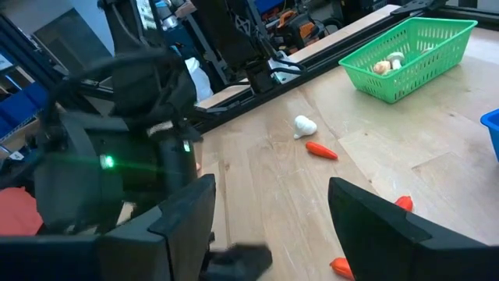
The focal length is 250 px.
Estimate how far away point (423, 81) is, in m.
0.369
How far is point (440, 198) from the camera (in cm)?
24.9
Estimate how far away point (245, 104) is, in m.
0.562
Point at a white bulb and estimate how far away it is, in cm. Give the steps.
Pixel: (306, 127)
Edges: (295, 127), (316, 127)
Size in pixels = 316 - 295 = 21 px
True size: about 3.4 cm
Depth = focal length * true size / size in pixels = 250 * 3.4 / 21 = 40.5 cm
